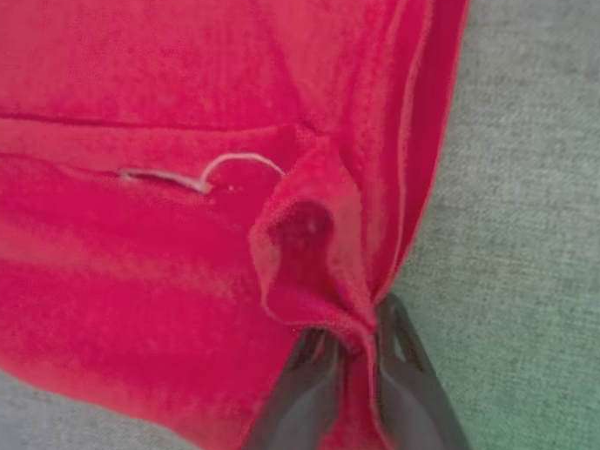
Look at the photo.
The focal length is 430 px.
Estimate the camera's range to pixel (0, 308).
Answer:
4.4 inches
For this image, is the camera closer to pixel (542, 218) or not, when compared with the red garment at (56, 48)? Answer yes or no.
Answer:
yes
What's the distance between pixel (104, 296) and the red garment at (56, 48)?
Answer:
2.3 inches
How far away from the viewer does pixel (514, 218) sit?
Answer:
3.2 inches
